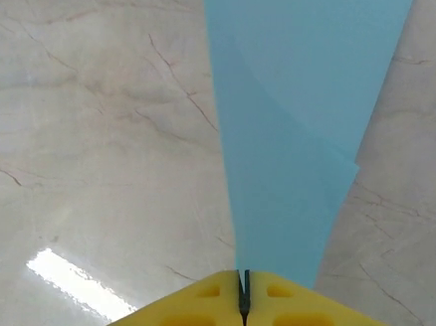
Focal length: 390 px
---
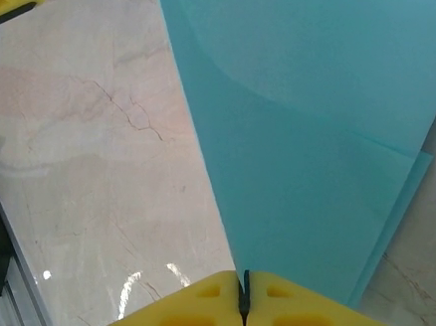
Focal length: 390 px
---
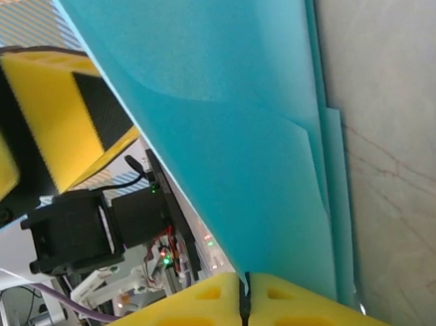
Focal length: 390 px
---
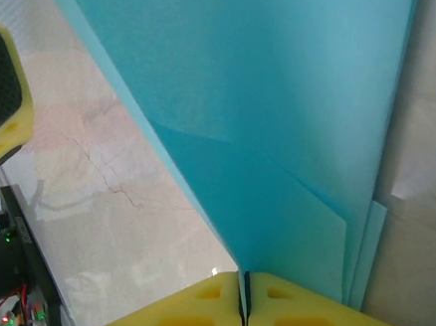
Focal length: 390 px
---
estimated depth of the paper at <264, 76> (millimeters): 78
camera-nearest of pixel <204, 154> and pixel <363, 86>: pixel <363, 86>
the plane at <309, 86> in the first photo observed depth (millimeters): 145
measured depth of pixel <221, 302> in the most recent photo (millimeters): 76
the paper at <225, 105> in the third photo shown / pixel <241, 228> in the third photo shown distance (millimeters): 27
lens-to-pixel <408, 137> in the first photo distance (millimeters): 137
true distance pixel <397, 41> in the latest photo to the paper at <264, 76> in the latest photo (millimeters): 27
